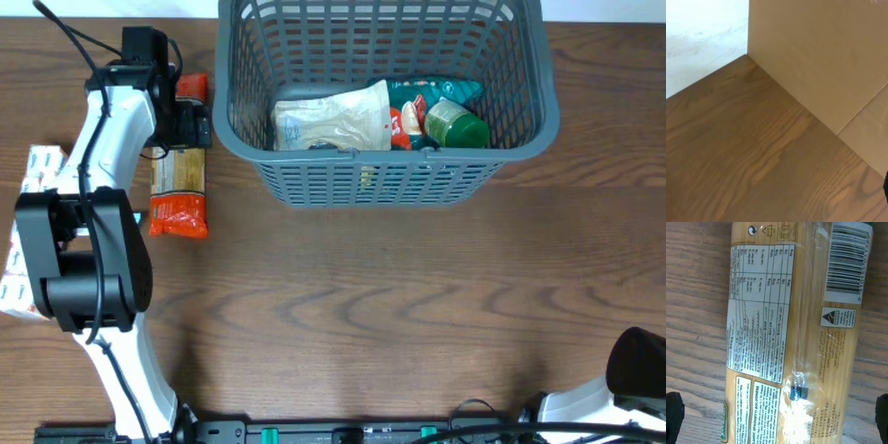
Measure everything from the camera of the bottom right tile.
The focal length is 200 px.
The z-distance from the camera to the pack @ [789, 327] is 12 cm.
